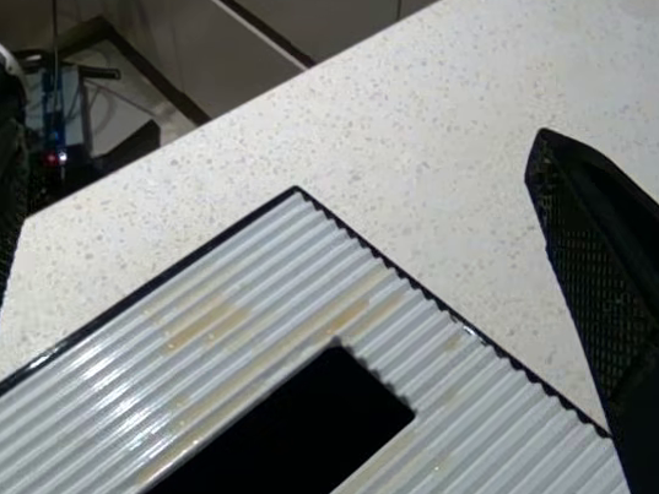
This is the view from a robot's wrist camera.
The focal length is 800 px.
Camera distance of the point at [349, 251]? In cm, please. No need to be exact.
24 centimeters

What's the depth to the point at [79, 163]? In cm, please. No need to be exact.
131 centimeters

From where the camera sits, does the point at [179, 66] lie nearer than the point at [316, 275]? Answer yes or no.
No

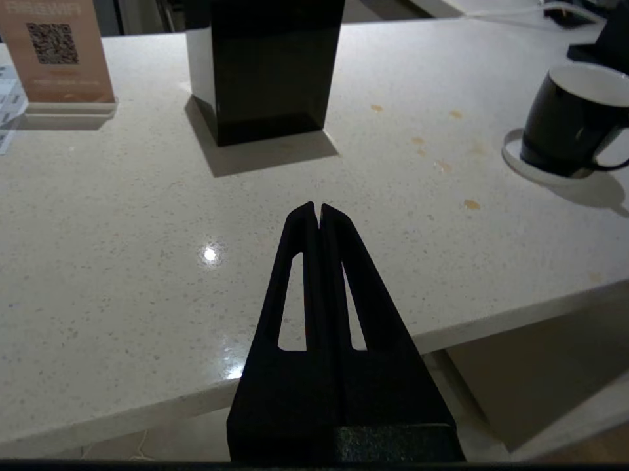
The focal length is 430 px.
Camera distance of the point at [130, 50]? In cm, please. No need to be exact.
61 centimeters

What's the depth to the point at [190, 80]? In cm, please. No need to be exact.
56 centimeters

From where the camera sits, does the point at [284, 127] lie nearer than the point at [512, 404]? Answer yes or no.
Yes

